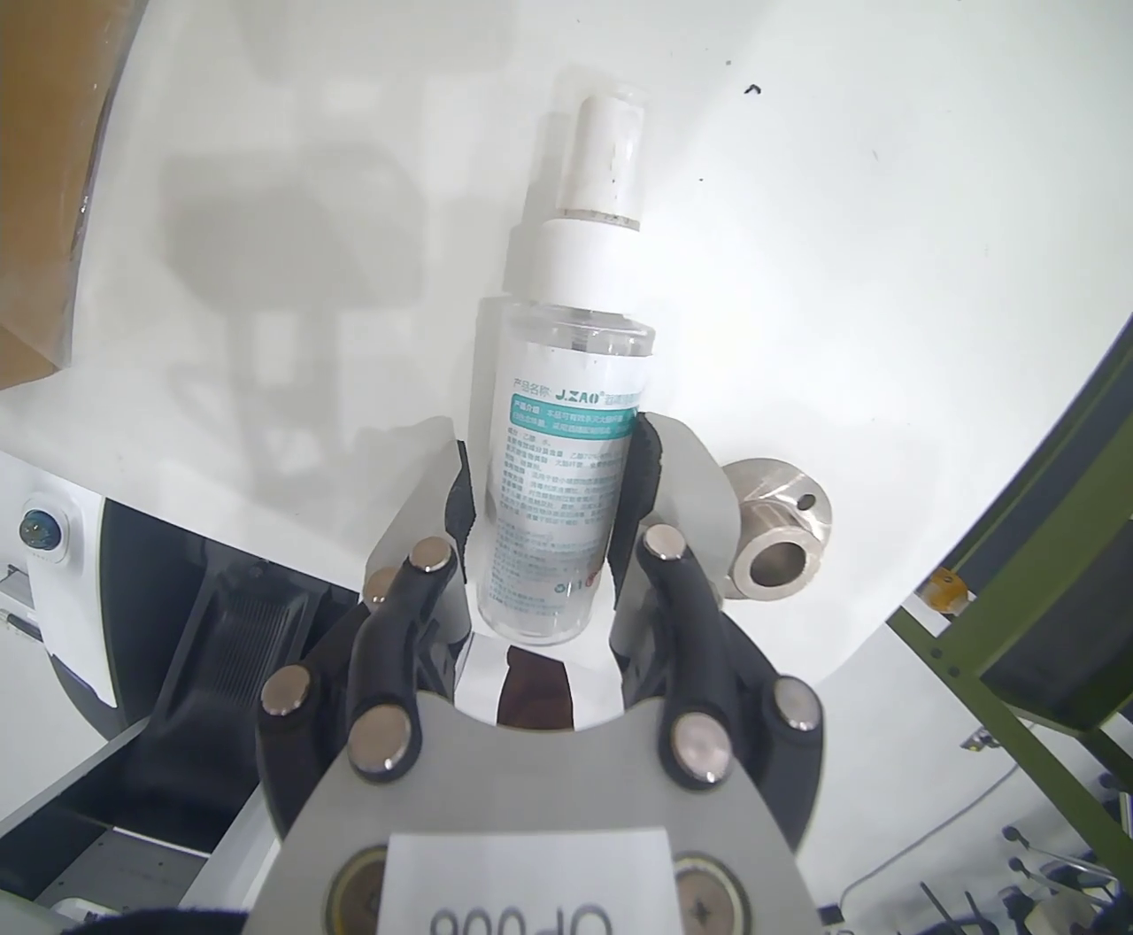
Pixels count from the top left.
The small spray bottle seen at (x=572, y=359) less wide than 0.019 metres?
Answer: No.
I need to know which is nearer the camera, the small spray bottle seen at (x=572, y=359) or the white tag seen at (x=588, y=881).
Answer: The white tag.
